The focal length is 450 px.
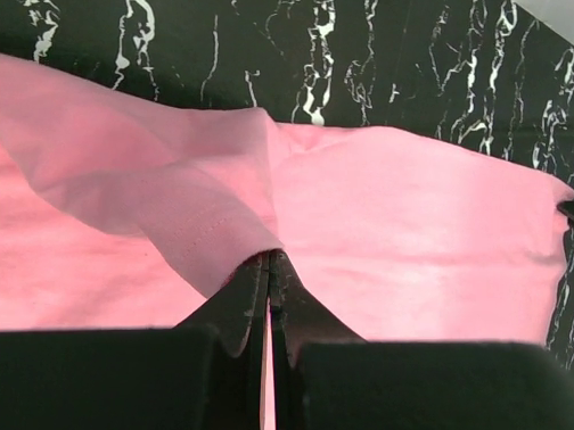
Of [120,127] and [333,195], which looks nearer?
[120,127]

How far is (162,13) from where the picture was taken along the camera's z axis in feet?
0.840

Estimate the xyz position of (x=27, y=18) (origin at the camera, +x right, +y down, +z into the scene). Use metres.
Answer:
(-0.134, -0.101, 0.221)

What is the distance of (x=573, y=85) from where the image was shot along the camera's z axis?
0.508m

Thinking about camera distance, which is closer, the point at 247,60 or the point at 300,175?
the point at 247,60

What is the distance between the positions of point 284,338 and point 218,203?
9.3cm

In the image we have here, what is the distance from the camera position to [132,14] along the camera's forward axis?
0.247m

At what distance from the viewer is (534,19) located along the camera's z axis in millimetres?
452

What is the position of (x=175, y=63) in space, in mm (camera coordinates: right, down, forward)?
(-68, -92, 265)

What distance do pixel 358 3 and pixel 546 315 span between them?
17.05 inches

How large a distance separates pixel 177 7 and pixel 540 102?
402mm

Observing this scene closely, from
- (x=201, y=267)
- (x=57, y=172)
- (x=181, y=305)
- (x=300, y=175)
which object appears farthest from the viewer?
(x=300, y=175)

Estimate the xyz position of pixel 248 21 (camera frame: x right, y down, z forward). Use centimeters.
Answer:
(-2.5, -12.7, 28.6)

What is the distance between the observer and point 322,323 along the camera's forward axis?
85 millimetres

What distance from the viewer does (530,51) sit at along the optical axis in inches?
17.93

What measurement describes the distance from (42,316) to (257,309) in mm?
201

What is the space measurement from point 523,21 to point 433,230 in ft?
0.777

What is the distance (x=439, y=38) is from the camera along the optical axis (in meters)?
0.382

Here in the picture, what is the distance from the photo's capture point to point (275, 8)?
0.967 feet

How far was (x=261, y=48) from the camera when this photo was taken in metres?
0.293

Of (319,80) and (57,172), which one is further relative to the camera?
(319,80)

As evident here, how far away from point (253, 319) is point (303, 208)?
0.794ft

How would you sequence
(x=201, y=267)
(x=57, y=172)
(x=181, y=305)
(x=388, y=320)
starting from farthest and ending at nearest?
(x=388, y=320) → (x=181, y=305) → (x=57, y=172) → (x=201, y=267)
